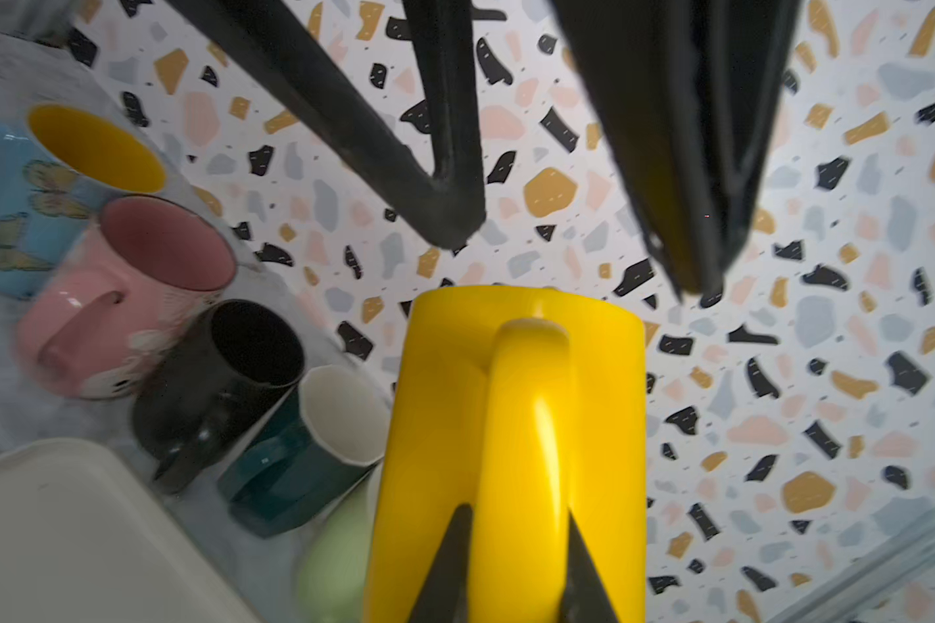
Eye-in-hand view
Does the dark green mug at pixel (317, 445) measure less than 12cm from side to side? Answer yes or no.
yes
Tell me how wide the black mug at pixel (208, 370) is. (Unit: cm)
roughly 7.5cm
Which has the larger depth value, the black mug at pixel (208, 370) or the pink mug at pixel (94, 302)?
the black mug
